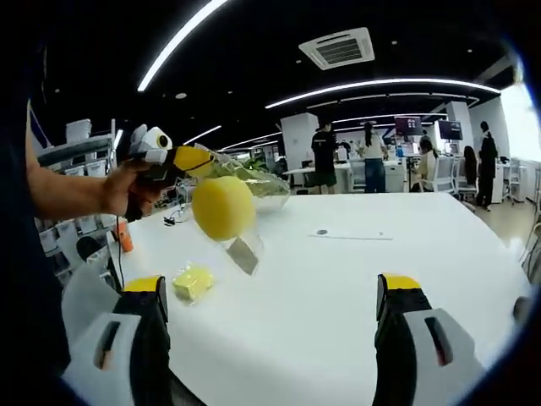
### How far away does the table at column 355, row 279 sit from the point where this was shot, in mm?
~338 millimeters

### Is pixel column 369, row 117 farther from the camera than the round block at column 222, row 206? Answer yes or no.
Yes

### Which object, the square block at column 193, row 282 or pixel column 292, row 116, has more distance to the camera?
Pixel column 292, row 116

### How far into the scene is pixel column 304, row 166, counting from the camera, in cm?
~522.1 centimeters

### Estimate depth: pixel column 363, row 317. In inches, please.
~9.1 inches

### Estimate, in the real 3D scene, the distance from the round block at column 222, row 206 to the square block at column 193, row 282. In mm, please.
~296 millimeters

